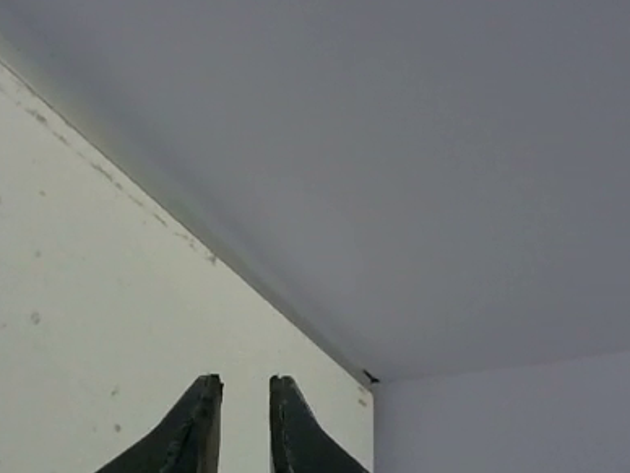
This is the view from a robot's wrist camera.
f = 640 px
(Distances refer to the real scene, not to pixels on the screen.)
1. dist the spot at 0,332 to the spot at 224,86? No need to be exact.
10 inches
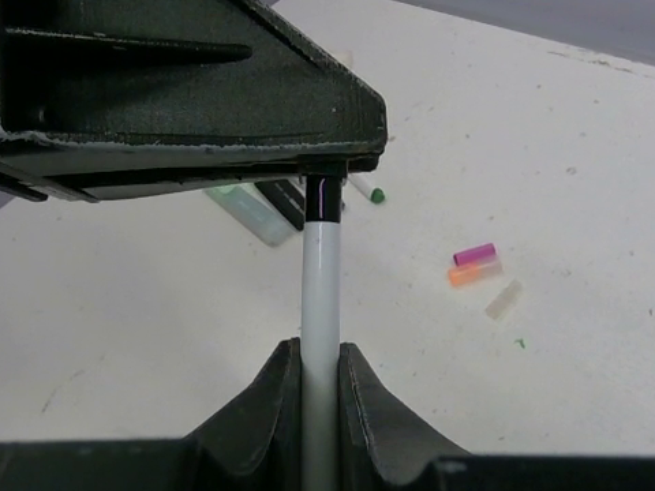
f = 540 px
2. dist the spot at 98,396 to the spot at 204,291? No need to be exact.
5 inches
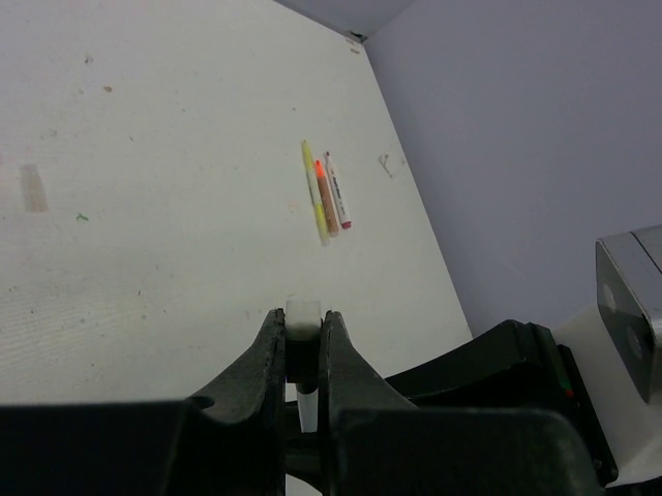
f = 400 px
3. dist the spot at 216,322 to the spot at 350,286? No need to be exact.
8 inches
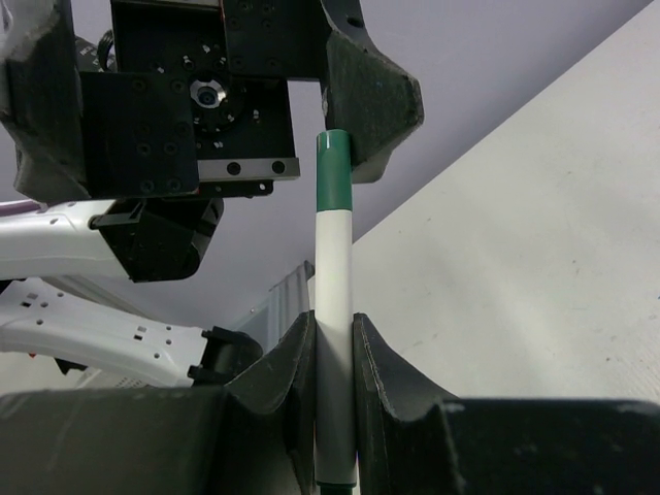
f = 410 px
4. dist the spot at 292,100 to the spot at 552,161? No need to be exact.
14 inches
